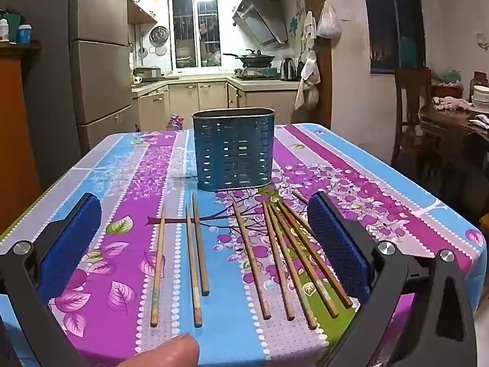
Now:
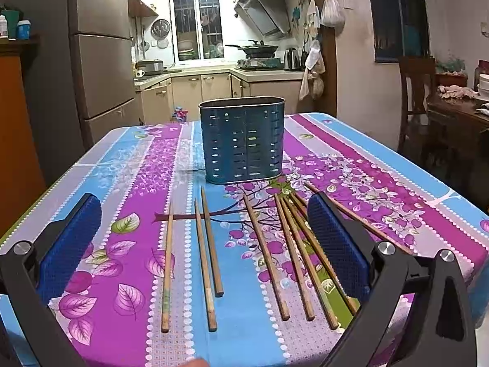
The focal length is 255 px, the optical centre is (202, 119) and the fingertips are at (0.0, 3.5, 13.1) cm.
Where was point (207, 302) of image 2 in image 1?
[194, 300]
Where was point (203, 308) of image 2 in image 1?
[190, 305]
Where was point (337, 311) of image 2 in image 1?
[317, 312]
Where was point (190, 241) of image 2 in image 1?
[180, 243]
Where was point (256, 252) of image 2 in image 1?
[242, 255]
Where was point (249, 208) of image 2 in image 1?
[238, 214]
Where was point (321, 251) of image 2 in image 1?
[308, 254]
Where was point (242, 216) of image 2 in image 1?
[230, 222]
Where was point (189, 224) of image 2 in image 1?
[180, 228]
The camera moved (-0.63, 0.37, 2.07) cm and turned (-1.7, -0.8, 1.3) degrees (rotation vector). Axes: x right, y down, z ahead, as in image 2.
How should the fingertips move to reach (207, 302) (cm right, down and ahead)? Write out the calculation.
Match in image 1: (194, 300)
Lens distortion: significant, but it mostly cancels in the depth
Corrected for the turn = (194, 300) rotated by (1.7, 0.8, -1.3) degrees = (202, 289)
Shift in y = 289 - 302 = -13 px
Pixels from centre = 289 - 119 = 170 px
Depth = (focal length * move down - pixels from centre * move ahead) / shift = (255 * 0.37 - 170 * 2.07) / (-13) = (94.35 - 351.9) / (-13) = -257.55 / (-13) = 19.8 cm
Right of the camera ~ 0.4 cm
Down from the camera ~ 17.5 cm
From the fingertips = (right, down, depth) - fingertips = (0.4, 17.5, 19.8) - (0.0, 3.5, 13.1) = (0.4, 14.0, 6.7) cm
Would the fingertips close on that exact spot? no
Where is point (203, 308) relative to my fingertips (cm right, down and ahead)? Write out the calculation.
Match in image 1: (190, 305)
Lens distortion: significant, but it mostly cancels in the depth
Corrected for the turn = (190, 305) rotated by (1.7, 0.8, -1.3) degrees = (198, 294)
Shift in y = 294 - 308 = -14 px
Pixels from centre = 294 - 119 = 175 px
Depth = (focal length * move down - pixels from centre * move ahead) / shift = (255 * 0.37 - 175 * 2.07) / (-14) = (94.35 - 362.25) / (-14) = -267.9 / (-14) = 19.1 cm
Right of the camera ~ 0.1 cm
Down from the camera ~ 17.8 cm
From the fingertips = (right, down, depth) - fingertips = (0.1, 17.8, 19.1) - (0.0, 3.5, 13.1) = (0.1, 14.3, 6.0) cm
Would the fingertips close on that exact spot? no
